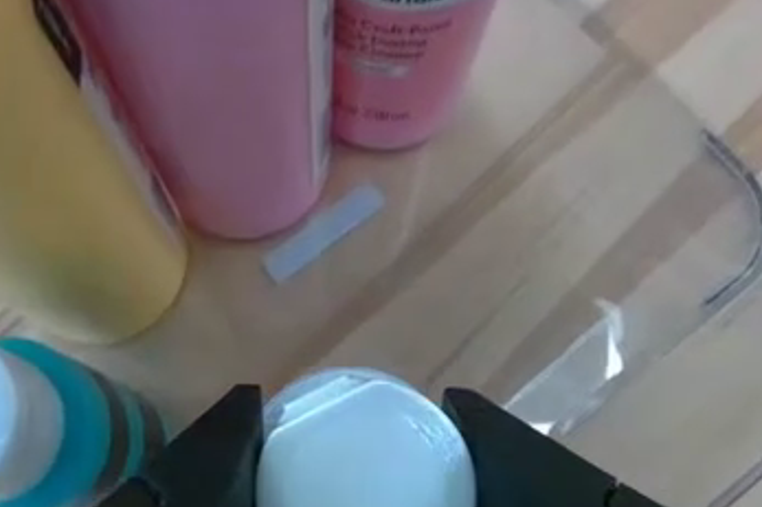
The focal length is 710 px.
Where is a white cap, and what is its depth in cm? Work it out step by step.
Pixel: (365, 472)
Endpoints: (258, 487), (473, 487)
Apparent span = 473 - 258 = 215 px
True span: about 2.6 cm
Depth = focal length * true span / apparent span = 710 * 2.6 / 215 = 8.6 cm
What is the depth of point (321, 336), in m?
0.204
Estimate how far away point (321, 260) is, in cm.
21.0
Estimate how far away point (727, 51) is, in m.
0.220
